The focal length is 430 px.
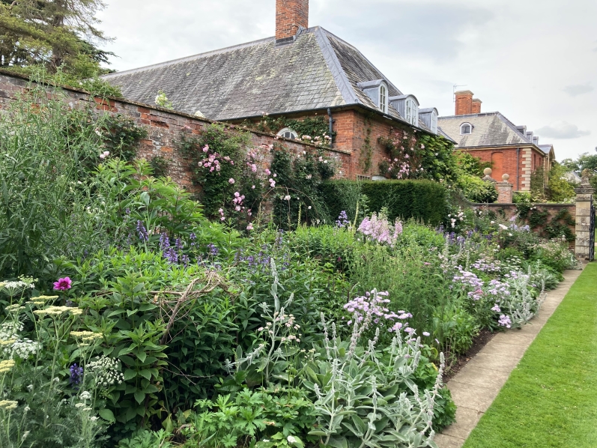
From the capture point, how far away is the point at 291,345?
10.2 feet

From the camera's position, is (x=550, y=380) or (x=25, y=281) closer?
(x=25, y=281)

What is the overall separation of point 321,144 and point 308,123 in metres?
1.47

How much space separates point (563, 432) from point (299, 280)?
2137 mm

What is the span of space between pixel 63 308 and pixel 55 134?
136 cm

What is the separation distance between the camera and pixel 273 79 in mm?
14296

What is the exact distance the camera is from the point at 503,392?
3.54 metres

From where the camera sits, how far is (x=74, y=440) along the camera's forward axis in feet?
5.76

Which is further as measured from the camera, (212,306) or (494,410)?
(494,410)

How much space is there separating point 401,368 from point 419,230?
492 centimetres

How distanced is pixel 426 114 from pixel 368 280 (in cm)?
1430

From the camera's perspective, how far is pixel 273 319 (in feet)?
9.03

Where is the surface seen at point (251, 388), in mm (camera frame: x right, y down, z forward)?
(-303, 1055, 2728)

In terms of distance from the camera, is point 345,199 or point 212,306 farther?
point 345,199

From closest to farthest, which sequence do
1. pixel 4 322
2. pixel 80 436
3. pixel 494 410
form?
1. pixel 80 436
2. pixel 4 322
3. pixel 494 410

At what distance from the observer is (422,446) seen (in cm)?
262

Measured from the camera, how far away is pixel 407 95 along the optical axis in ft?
48.2

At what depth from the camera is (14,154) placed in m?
2.51

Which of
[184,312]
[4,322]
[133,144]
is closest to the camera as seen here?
[4,322]

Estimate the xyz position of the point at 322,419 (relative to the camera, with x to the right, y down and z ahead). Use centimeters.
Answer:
(14, 118, 257)

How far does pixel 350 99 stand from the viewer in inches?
472

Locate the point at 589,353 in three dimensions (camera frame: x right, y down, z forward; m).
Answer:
(3.16, 1.41, 4.62)

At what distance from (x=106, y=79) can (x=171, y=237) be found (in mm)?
20831
